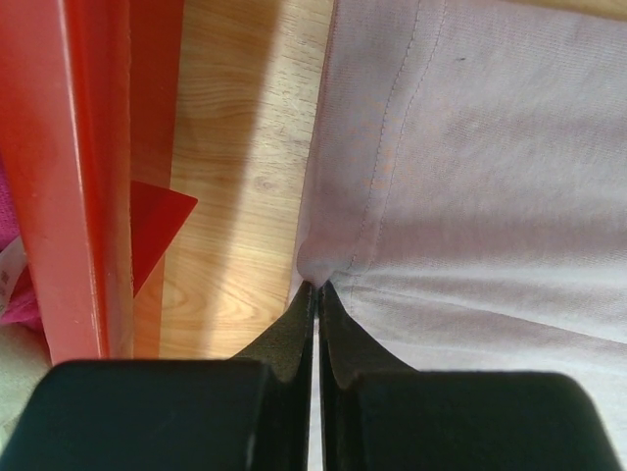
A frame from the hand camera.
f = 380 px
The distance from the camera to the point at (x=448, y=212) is 137 mm.
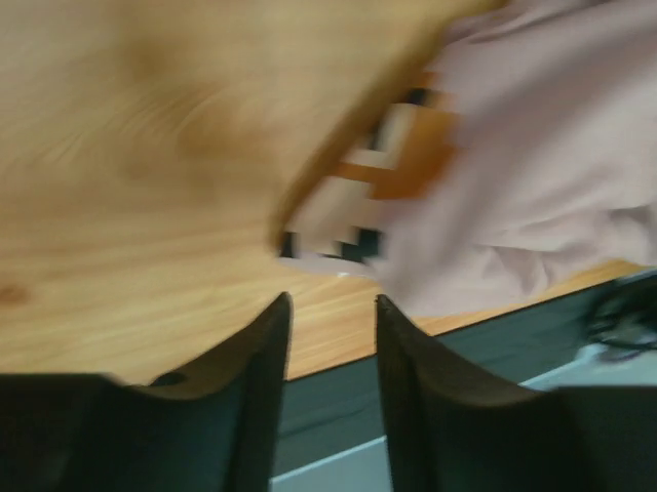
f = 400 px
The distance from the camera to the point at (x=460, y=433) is 50 mm.
